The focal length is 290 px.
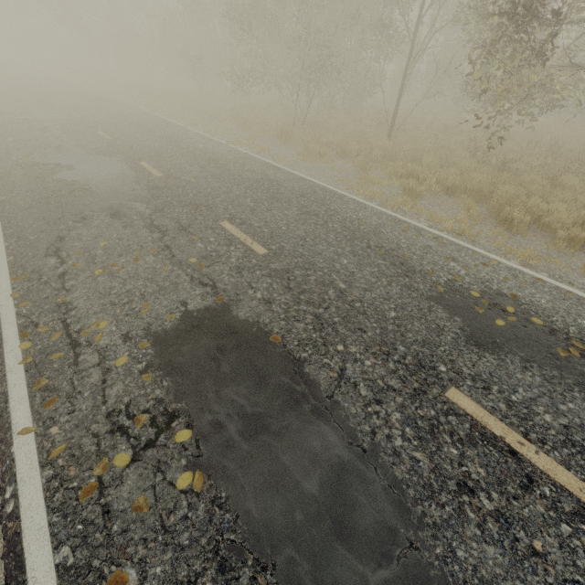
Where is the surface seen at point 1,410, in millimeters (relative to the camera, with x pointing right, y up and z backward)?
(-3035, -1234, -3049)

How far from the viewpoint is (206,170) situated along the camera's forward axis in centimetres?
864

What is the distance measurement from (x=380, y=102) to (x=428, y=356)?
24.9 m

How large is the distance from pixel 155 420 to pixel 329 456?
5.68ft

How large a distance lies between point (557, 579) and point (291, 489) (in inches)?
77.3

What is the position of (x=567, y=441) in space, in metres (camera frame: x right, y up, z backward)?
(2.65, -1.44, -2.82)

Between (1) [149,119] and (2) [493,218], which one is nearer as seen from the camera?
(2) [493,218]

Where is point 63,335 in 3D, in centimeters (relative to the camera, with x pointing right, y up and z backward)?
(-293, -54, -375)

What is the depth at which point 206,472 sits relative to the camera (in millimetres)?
2566

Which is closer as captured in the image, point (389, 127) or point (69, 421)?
point (69, 421)

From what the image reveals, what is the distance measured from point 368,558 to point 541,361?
3.09m

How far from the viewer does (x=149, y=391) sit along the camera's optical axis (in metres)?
3.14

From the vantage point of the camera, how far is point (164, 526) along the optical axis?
7.48ft

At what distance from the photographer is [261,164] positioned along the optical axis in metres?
9.60

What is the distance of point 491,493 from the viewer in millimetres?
2471

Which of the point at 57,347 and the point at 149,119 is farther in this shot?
the point at 149,119

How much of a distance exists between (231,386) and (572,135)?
2060 centimetres

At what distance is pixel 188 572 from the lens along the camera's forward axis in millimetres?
2084

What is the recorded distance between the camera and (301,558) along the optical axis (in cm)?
214

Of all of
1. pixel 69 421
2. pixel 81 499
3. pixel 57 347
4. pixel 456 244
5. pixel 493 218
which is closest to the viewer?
pixel 81 499

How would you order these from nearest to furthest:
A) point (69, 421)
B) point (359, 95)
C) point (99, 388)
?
point (69, 421) < point (99, 388) < point (359, 95)
